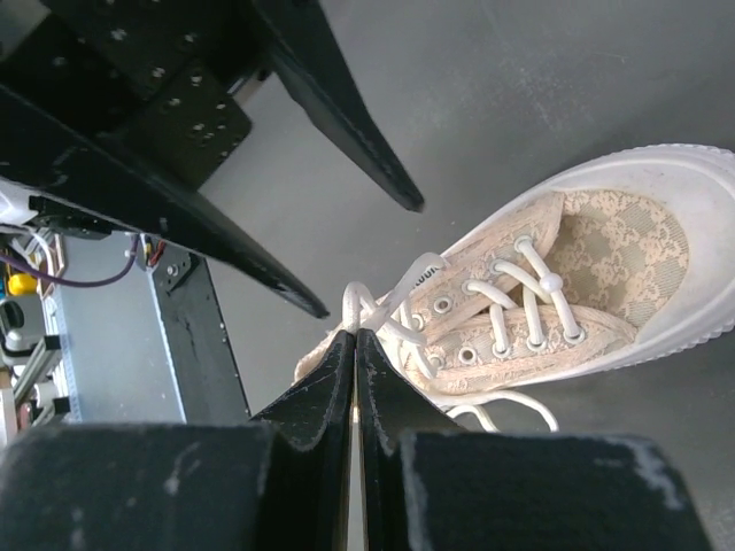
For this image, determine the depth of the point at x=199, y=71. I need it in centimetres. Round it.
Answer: 15 cm.
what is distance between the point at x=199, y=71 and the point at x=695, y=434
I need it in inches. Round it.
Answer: 10 in.
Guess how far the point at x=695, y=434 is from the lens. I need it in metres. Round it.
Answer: 0.21 m.
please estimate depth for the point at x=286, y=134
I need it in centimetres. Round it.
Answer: 41 cm.
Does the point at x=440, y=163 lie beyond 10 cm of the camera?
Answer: Yes.
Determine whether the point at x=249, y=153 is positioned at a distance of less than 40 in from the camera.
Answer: Yes.
